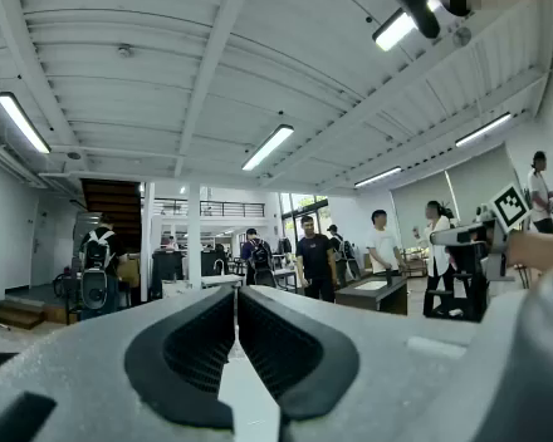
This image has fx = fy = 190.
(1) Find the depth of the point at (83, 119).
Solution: 52.9 in
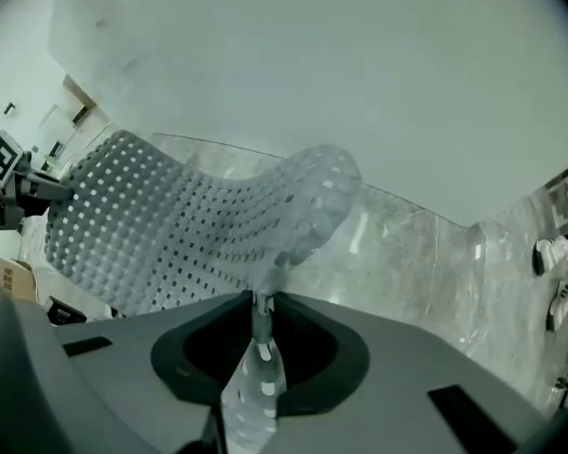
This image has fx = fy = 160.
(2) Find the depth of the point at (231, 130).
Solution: 13.6 in
